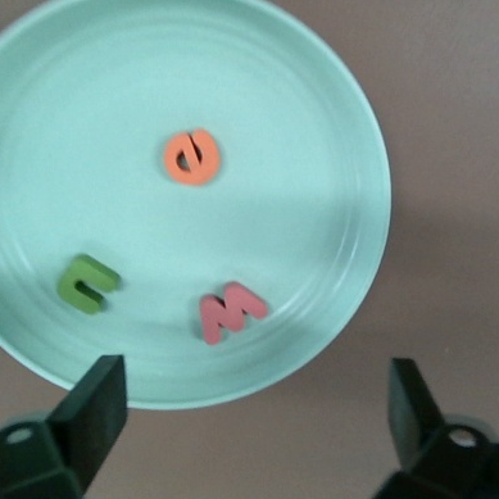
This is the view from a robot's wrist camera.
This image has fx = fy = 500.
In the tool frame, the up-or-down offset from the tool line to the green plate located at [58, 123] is 8.4 centimeters up.
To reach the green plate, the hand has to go left.
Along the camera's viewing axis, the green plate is 22.2 centimeters out.
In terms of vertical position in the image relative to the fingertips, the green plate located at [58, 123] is further up.
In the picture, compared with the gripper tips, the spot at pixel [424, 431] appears lower.
